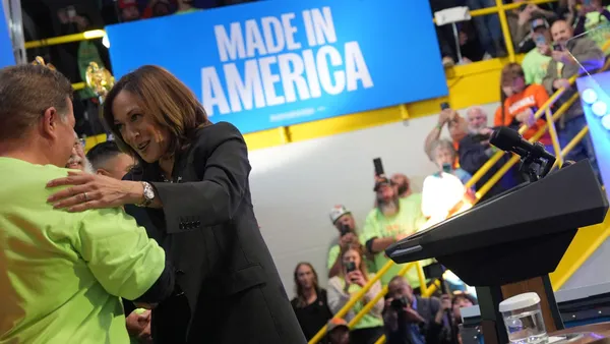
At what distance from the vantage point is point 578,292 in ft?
7.79

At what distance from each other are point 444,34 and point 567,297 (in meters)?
5.33

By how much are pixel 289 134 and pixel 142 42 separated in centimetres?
158

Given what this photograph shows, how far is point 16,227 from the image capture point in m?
1.36

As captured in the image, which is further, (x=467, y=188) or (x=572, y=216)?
(x=467, y=188)

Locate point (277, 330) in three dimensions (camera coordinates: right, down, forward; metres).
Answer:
(-0.06, 0.34, 1.65)

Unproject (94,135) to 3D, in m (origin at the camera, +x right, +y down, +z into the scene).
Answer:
(-1.94, -0.33, 7.03)

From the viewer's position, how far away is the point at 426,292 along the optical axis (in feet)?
20.7

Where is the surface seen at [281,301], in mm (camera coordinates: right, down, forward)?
(-52, 282, 1668)

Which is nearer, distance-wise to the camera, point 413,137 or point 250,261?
point 250,261

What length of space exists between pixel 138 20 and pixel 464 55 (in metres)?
3.12

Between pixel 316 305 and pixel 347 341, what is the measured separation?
386 millimetres

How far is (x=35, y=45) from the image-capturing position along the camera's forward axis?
7324mm

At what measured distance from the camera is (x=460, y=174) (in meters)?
6.64

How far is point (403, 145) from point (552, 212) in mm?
5665

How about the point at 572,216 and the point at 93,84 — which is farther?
the point at 93,84

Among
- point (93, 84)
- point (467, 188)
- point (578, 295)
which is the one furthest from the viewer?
point (467, 188)

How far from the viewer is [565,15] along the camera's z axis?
278 inches

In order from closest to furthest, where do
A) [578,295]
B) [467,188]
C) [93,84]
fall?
[578,295]
[93,84]
[467,188]

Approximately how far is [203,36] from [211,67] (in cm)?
31

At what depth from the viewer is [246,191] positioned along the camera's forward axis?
176 cm

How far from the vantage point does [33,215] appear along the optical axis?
1356 mm

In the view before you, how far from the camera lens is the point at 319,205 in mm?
6910
